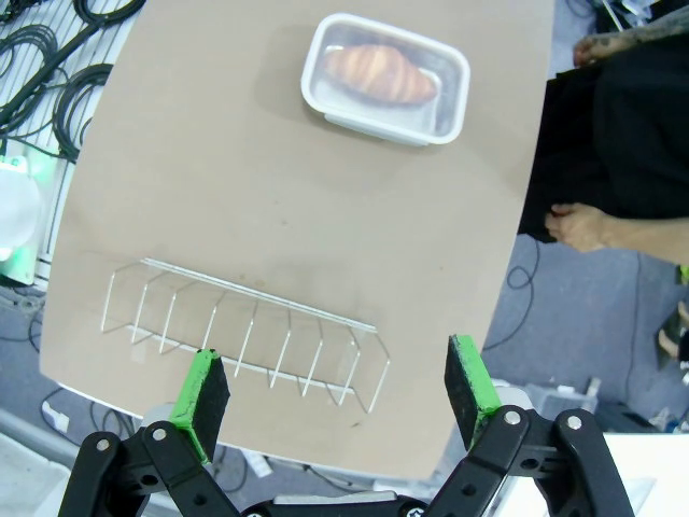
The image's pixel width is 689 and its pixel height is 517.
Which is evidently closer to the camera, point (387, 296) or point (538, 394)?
point (387, 296)

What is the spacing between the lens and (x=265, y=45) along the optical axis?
1.509 feet

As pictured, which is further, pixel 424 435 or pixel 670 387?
pixel 670 387

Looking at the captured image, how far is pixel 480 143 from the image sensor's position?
497 mm

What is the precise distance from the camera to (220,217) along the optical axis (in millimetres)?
456

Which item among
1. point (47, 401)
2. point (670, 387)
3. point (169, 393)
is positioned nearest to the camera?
point (169, 393)

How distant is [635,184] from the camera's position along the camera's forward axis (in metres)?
0.44

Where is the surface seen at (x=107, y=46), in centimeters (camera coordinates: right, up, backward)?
(-43.7, 39.4, -53.3)

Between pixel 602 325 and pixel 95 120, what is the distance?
1.93 metres

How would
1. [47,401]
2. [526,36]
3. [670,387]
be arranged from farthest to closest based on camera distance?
[670,387] → [47,401] → [526,36]

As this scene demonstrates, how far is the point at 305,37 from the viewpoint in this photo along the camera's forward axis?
46.7 centimetres

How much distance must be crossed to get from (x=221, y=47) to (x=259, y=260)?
29.3 centimetres

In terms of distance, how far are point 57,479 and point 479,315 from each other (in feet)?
6.04

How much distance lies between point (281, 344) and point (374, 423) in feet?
0.53

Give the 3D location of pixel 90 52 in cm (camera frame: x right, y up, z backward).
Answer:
(-47.5, 39.1, -53.2)

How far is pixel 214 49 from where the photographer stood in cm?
45.1

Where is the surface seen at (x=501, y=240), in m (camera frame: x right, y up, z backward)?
(0.206, 0.033, -0.503)

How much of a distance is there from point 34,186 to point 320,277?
526mm

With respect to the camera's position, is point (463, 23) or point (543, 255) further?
point (543, 255)

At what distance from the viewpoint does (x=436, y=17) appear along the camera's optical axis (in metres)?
0.49

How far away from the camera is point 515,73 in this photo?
508mm

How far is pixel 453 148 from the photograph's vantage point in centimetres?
49.2

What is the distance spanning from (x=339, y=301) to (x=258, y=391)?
154 millimetres
